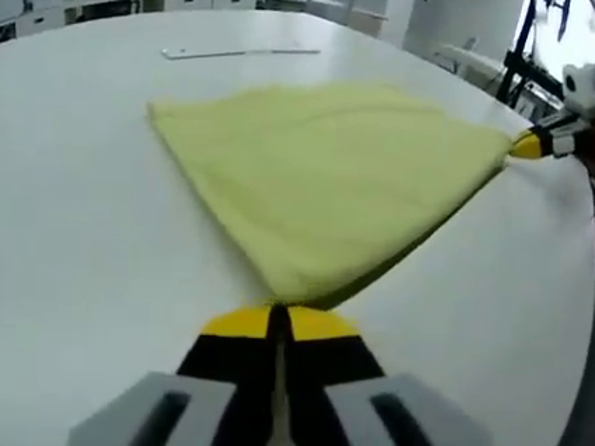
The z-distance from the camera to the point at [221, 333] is 3.7 inches.
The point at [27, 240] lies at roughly 4.7 inches from the camera.
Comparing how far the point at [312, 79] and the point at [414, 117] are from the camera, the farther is the point at [312, 79].
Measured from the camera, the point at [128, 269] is 5.2 inches away.
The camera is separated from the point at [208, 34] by 19.6 inches.
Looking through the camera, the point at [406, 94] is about 15.7 inches away.
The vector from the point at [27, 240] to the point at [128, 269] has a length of 2.9 inches.
